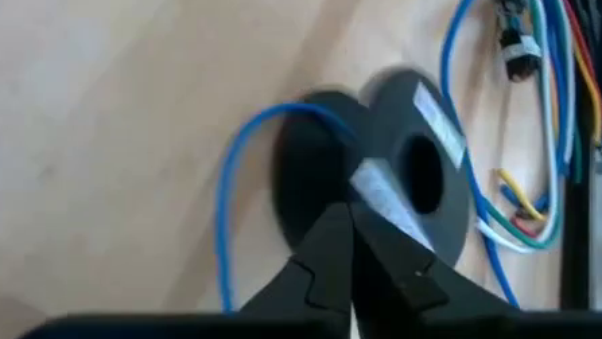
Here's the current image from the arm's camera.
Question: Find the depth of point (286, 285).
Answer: I'd say 6.4cm.

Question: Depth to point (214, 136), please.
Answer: I'd say 12.2cm.

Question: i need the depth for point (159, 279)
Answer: Its depth is about 10.7cm.

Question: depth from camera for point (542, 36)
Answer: About 34.8cm from the camera.

